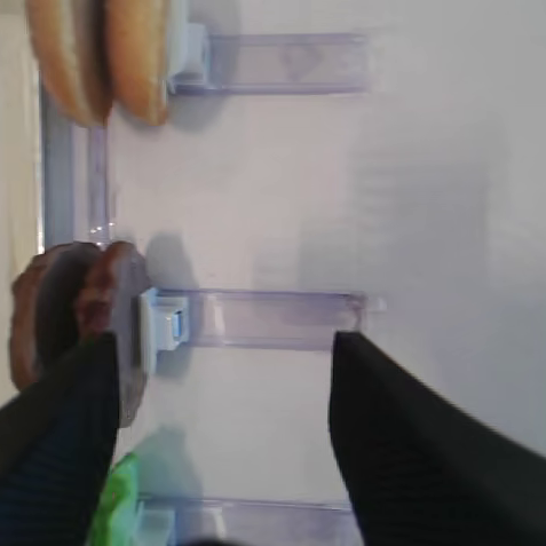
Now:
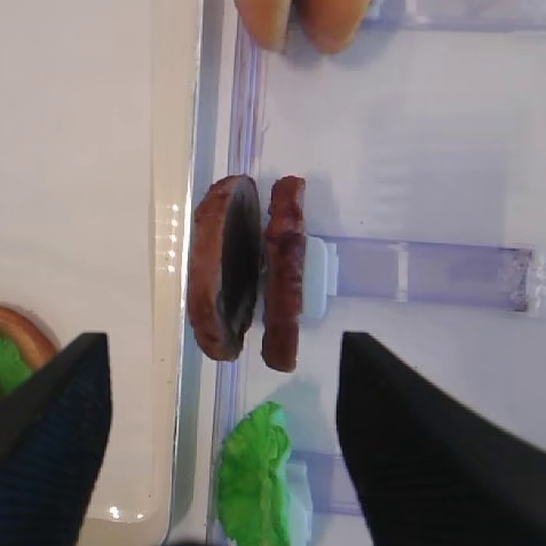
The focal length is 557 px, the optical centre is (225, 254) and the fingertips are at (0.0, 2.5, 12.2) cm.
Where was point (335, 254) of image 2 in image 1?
[184, 308]
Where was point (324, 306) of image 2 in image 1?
[153, 361]
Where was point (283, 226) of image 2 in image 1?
[91, 295]
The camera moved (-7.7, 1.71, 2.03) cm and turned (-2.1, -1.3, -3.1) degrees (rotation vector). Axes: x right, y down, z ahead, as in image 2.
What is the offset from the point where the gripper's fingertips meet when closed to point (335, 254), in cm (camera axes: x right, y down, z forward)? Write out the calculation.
Match in image 1: (184, 308)
Lens distortion: small
With the camera's turn undone = (184, 308) rotated by (2.1, 1.3, 3.1) degrees = (194, 285)
Disparity in x = 194 - 335 = -141 px
Pixels from centre = 194 - 225 = -31 px
Depth = (focal length * move right - pixels from centre * move ahead) / disparity = (557 * (-7.7) - (-31) * 2.03) / (-141) = (-4288.9 - (-62.93)) / (-141) = -4225.97 / (-141) = 30.0 cm
Right of the camera = (x - centre x) * depth / focal length = (335 - 225) * 30.0 / 557 = 5.9 cm
Down from the camera = (y - centre y) * depth / focal length = (254 - 254) * 30.0 / 557 = 0.0 cm
Offset = (right, down, depth) - fingertips = (5.9, 0.0, 30.0) - (0.0, 2.5, 12.2) = (5.9, -2.5, 17.8) cm
Between the fingers? no
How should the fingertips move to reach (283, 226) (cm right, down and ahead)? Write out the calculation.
Match in image 1: (91, 295)
Lens distortion: small
With the camera's turn undone = (91, 295) rotated by (2.1, 1.3, 3.1) degrees = (103, 267)
Disparity in x = 103 - 283 = -180 px
Pixels from centre = 103 - 225 = -122 px
Depth = (focal length * move right - pixels from centre * move ahead) / disparity = (557 * (-7.7) - (-122) * 2.03) / (-180) = (-4288.9 - (-247.66)) / (-180) = -4041.24 / (-180) = 22.5 cm
Right of the camera = (x - centre x) * depth / focal length = (283 - 225) * 22.5 / 557 = 2.3 cm
Down from the camera = (y - centre y) * depth / focal length = (226 - 254) * 22.5 / 557 = -1.1 cm
Offset = (right, down, depth) - fingertips = (2.3, -1.1, 22.5) - (0.0, 2.5, 12.2) = (2.3, -3.6, 10.3) cm
Between the fingers? no
